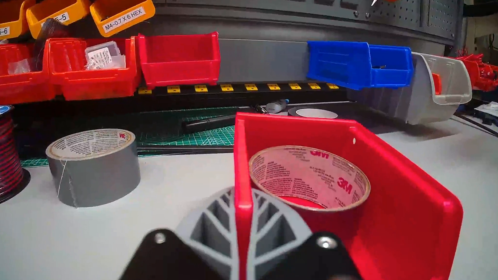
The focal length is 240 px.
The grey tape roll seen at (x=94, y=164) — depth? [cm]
19.6 cm

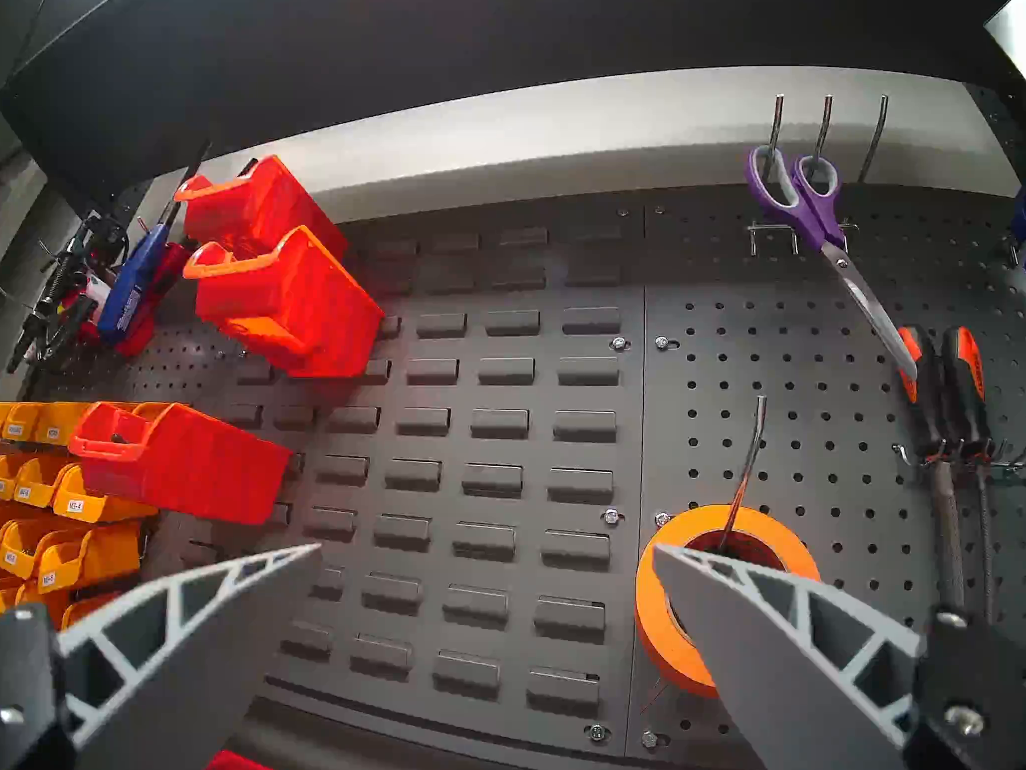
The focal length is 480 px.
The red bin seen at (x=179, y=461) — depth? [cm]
34.4 cm

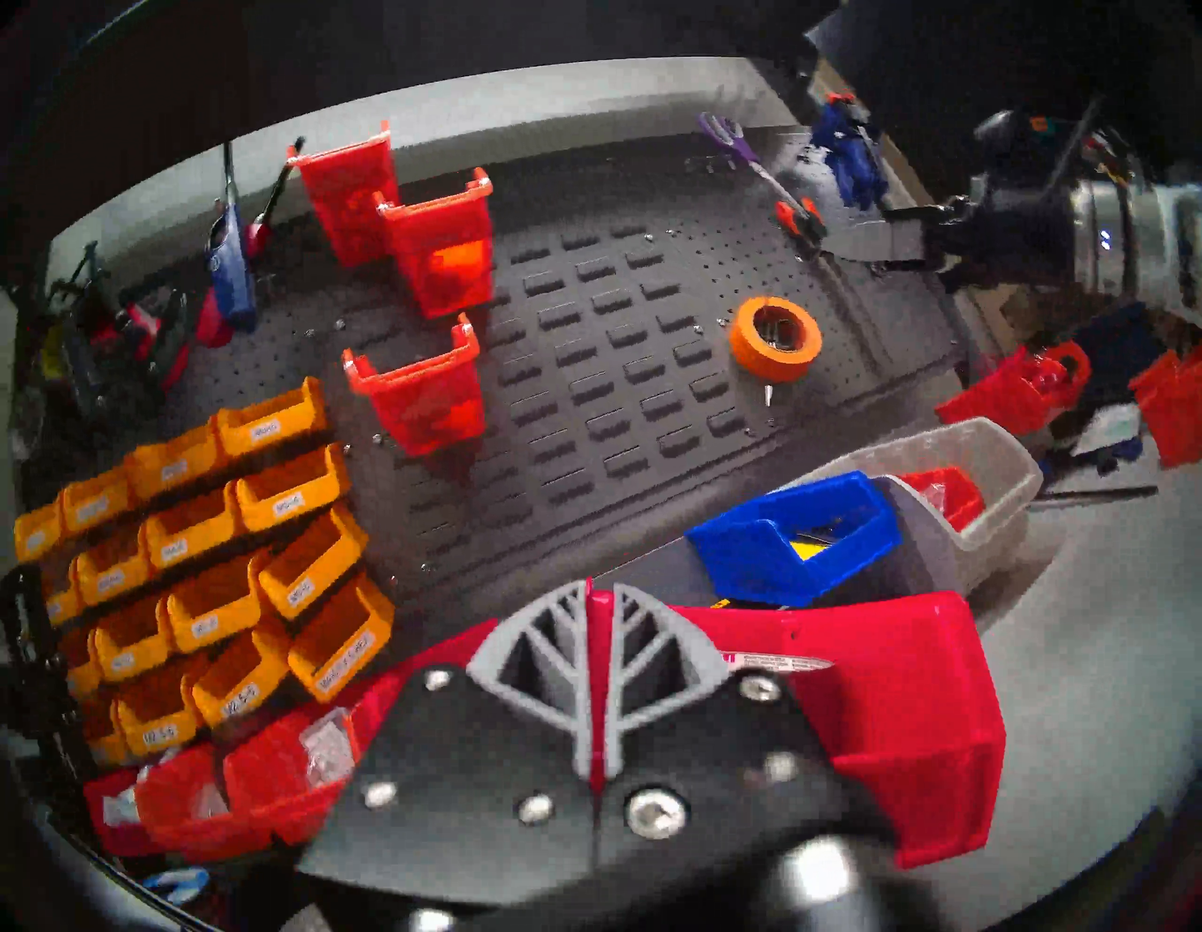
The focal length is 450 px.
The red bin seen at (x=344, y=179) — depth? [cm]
39.6 cm

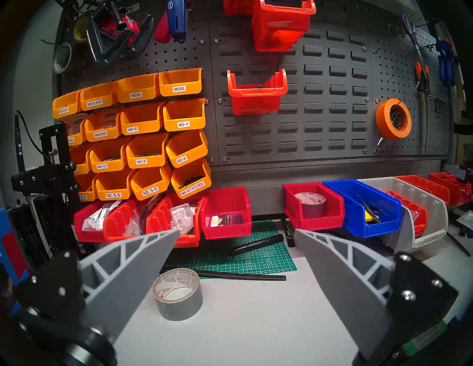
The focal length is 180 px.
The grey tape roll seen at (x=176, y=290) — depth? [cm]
34.5 cm

